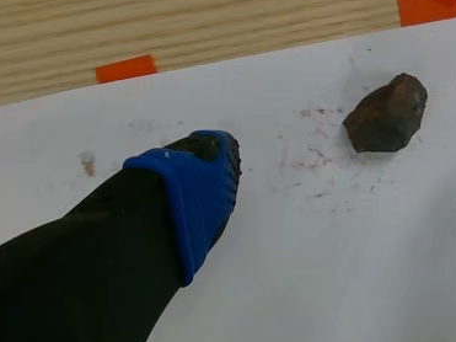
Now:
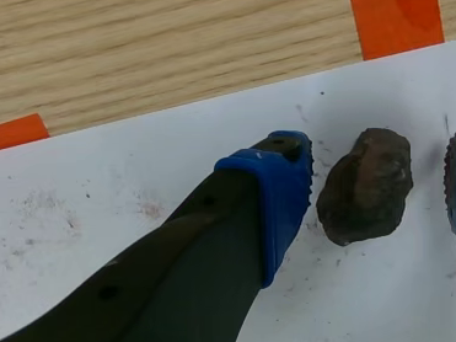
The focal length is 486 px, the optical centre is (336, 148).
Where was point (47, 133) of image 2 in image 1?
[155, 70]
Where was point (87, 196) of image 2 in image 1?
[180, 122]
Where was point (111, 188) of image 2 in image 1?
[199, 117]
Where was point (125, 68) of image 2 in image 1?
[223, 22]
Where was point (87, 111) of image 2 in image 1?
[189, 54]
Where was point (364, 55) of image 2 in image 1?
[401, 23]
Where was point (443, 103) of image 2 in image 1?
out of view
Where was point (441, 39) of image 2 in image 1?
out of view
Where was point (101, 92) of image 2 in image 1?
[202, 40]
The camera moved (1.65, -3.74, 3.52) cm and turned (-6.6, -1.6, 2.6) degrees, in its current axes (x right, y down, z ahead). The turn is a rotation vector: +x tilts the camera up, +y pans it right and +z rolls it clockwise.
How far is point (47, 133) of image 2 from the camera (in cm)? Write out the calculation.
Same point in image 1: (155, 70)
Lens distortion: small
With the camera's turn undone = (155, 70) rotated by (6.6, 1.6, -2.6) degrees = (161, 21)
Disparity in x = 161 - 47 = 114 px
Pixels from centre = 161 - 336 = -175 px
Depth = (focal length * move right - pixels from centre * move ahead) / disparity = (486 * 1.65 - (-175) * 3.52) / 114 = (801.9 - (-616)) / 114 = 1417.9 / 114 = 12.4 cm
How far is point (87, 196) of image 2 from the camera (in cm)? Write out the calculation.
Same point in image 1: (180, 122)
Lens distortion: small
With the camera's turn undone = (180, 122) rotated by (6.6, 1.6, -2.6) degrees = (191, 73)
Disparity in y = 73 - 196 = -123 px
Pixels from centre = 73 - 148 = -75 px
Depth = (focal length * move down - pixels from centre * move ahead) / disparity = (486 * (-3.74) - (-75) * 3.52) / (-123) = (-1817.64 - (-264)) / (-123) = -1553.64 / (-123) = 12.6 cm
